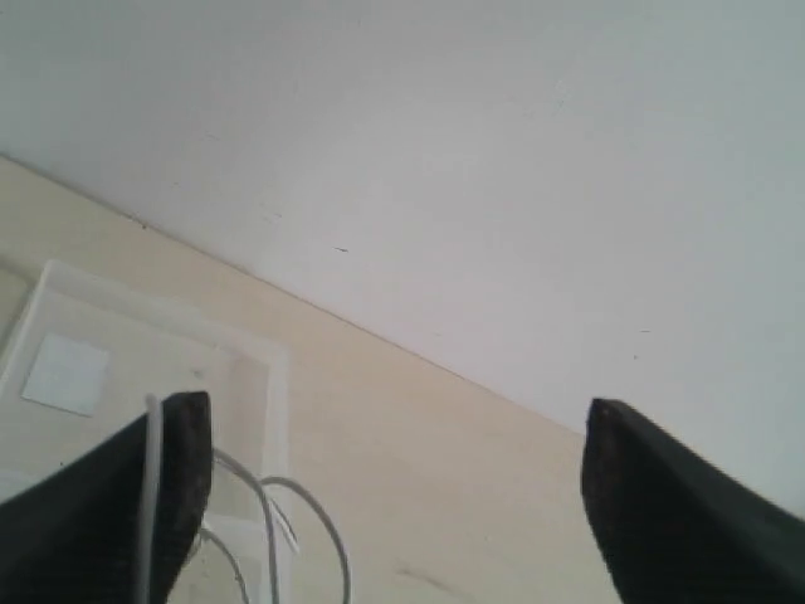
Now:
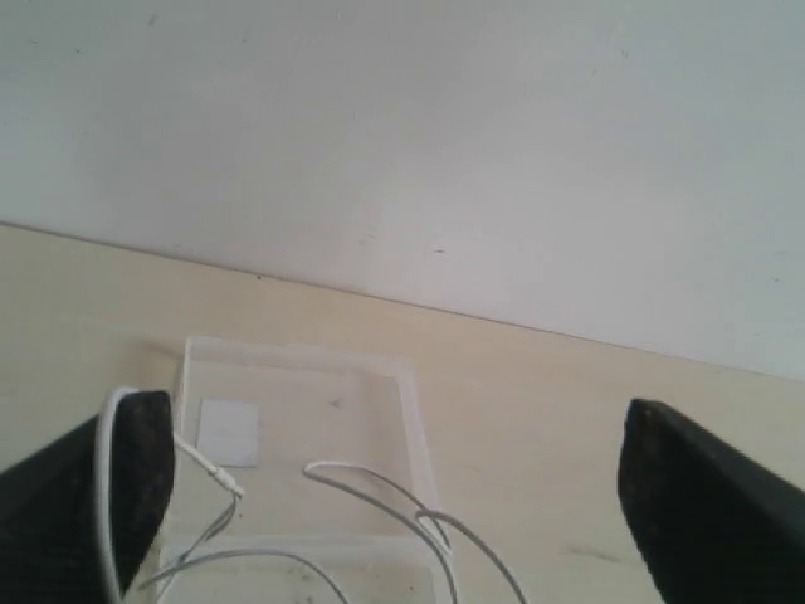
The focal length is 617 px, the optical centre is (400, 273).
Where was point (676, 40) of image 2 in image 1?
[605, 104]
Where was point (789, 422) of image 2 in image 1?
hidden
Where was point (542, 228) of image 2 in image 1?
[446, 251]
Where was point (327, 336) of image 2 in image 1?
[204, 305]
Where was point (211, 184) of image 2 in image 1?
[122, 108]
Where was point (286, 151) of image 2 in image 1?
[214, 97]
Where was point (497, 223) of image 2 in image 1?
[405, 234]
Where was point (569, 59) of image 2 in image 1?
[511, 91]
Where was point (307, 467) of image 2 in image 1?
hidden
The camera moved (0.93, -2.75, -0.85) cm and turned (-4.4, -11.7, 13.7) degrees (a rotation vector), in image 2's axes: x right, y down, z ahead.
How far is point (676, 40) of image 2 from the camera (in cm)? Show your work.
In image 1: (605, 104)
Lens distortion: small
Corrected for the turn = (605, 104) rotated by (4.4, 11.7, -13.7) degrees = (705, -31)
Disparity in y = -31 - 40 = -71 px
Pixels from centre = -31 - 273 = -304 px
Depth = (focal length * move down - pixels from centre * move ahead) / disparity = (617 * (-2.75) - (-304) * (-0.85)) / (-71) = (-1696.75 - 258.4) / (-71) = -1955.15 / (-71) = 27.5 cm
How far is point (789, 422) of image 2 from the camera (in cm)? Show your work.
In image 1: hidden, so can't triangulate
Depth: about 41.9 cm
